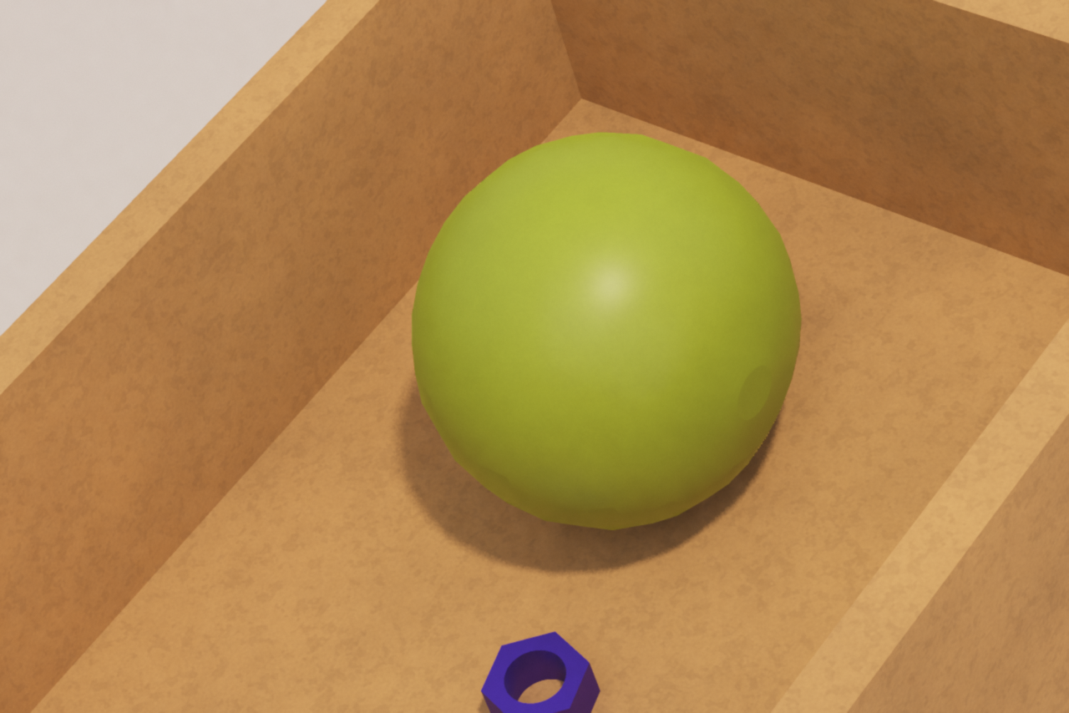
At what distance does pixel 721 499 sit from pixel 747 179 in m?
0.09

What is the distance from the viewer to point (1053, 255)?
2.082ft

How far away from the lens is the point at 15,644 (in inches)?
24.20

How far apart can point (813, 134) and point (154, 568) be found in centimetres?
17.2

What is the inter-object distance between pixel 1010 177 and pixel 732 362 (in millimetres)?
88

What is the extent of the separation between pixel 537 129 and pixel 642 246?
13.7 centimetres

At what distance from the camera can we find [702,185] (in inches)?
22.91

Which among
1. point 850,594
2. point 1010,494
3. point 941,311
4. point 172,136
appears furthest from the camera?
point 172,136

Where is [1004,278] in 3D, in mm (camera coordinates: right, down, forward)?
(101, -17, 641)

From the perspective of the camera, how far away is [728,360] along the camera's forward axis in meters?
0.57

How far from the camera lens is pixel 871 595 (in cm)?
50.5

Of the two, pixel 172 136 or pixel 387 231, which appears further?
pixel 172 136

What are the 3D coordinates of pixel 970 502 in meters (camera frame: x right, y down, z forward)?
(0.075, 0.025, 0.513)

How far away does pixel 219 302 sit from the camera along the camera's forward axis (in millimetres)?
629

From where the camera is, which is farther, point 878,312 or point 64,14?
point 64,14

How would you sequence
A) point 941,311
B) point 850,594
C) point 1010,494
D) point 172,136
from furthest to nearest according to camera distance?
point 172,136 > point 941,311 > point 850,594 > point 1010,494

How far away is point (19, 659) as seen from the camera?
0.62 meters

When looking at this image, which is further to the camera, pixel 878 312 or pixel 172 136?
pixel 172 136

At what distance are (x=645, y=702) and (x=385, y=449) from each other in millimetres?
94

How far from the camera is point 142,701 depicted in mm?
621

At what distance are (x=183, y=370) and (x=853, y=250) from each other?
14.9 centimetres

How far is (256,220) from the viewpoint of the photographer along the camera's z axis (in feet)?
2.07

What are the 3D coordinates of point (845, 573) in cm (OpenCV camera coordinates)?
(6.2, 4.3, 60.0)
